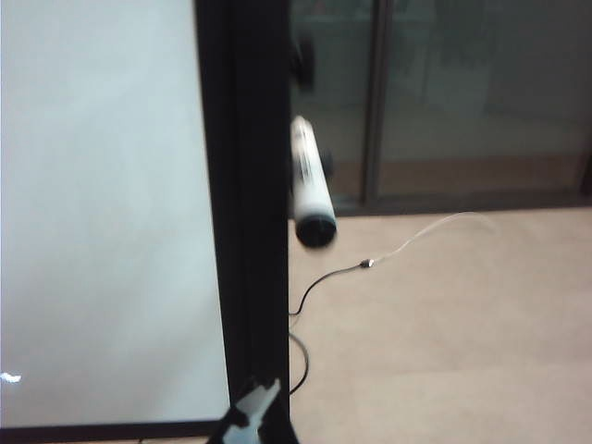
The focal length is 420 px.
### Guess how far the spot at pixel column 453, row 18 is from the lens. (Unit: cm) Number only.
141.2

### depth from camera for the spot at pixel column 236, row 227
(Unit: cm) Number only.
19.6

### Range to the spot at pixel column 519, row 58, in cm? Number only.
149.4

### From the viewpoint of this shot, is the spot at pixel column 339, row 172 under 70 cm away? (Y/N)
N

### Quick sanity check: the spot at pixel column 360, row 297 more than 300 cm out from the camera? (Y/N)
N

